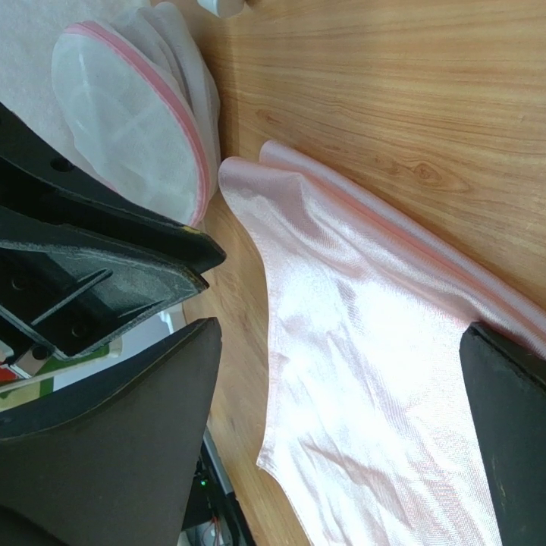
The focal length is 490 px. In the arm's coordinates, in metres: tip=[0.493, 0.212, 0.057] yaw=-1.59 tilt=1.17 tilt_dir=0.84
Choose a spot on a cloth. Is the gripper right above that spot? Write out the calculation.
Cloth: pixel (377, 294)
Going straight down, the gripper lands at: (435, 308)
Offset right in the image ≈ -0.037 m
Offset up in the image ≈ -0.005 m (measured in the arm's xy plane; from this camera angle, the point appears above the landing spot)
Image right, in the arm's axes = (cos(yaw), sin(yaw)) = (cos(-1.59), sin(-1.59)) = (-0.019, -1.000)
Image up, in the arm's axes = (-sin(yaw), cos(yaw)) = (1.000, -0.019)
Move = offset right × image right + offset up × image up = -0.037 × (-0.019, -1.000) + (-0.005) × (1.000, -0.019) = (-0.004, 0.037) m
New position = tip + move = (0.493, 0.212) + (-0.004, 0.037) = (0.489, 0.249) m
Length of the move = √((-0.004)² + 0.037²) = 0.037 m
Lined up (within 0.02 m)? 0.037 ≥ 0.02, so no
